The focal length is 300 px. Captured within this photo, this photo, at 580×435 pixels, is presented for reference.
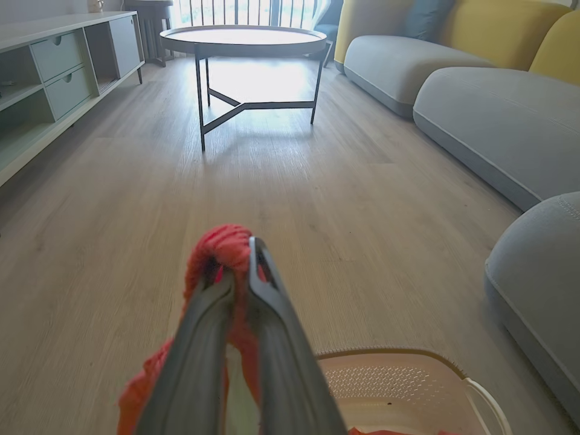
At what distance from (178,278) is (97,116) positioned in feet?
4.900

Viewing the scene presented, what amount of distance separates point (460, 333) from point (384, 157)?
90.2 cm

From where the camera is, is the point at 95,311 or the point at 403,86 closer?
the point at 95,311

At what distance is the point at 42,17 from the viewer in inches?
55.70

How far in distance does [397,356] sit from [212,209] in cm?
72.9

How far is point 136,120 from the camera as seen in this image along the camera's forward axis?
5.376 feet

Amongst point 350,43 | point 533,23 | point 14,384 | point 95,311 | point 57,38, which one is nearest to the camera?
point 14,384

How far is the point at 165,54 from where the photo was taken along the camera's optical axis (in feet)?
9.707

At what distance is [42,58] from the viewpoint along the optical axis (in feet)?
3.229

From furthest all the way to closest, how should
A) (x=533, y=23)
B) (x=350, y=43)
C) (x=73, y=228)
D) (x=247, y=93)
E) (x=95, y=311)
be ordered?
(x=350, y=43) → (x=247, y=93) → (x=533, y=23) → (x=73, y=228) → (x=95, y=311)

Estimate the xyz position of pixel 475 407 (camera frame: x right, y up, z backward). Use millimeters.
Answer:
(274, -284, -478)

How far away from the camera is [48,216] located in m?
0.929

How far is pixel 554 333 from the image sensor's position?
1.937 ft

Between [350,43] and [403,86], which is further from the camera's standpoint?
[350,43]

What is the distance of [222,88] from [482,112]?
171.9cm

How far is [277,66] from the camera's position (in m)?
2.896

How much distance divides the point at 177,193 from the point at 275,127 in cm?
79.2

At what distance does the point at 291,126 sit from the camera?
1702mm

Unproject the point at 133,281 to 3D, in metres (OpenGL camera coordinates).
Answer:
(-0.427, -0.175, -0.760)

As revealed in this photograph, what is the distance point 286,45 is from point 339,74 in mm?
1775

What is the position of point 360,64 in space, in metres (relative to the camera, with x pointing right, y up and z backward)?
(0.531, 1.163, -2.293)

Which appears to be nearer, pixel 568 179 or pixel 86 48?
pixel 568 179

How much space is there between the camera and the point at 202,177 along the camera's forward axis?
3.943 ft
